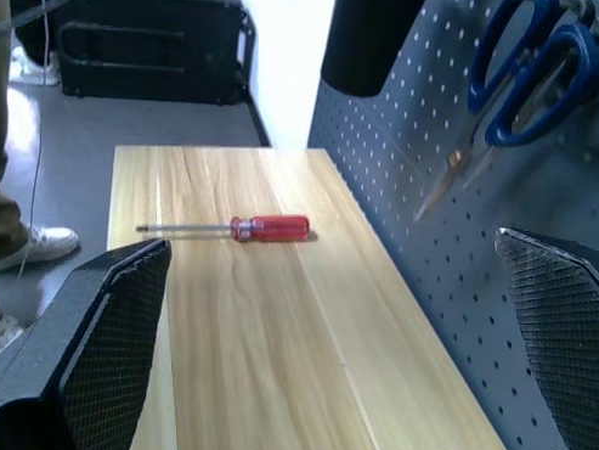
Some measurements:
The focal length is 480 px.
Give me the direct distance from the spot at (527, 173) to the spot at (342, 446).
a: 23 cm b: 52 cm
a
Estimate the distance between the camera and the spot at (527, 173).
a: 16 cm b: 34 cm
b
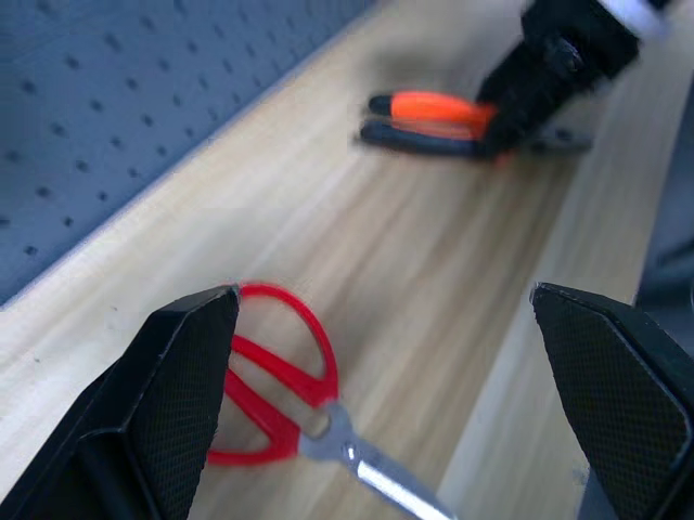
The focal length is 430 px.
Give me the direct distance from the spot at (452, 267) to the spot at (563, 255).
a: 7 cm b: 4 cm
a
Estimate the distance between the camera and the spot at (640, 355).
a: 7 cm b: 11 cm
a
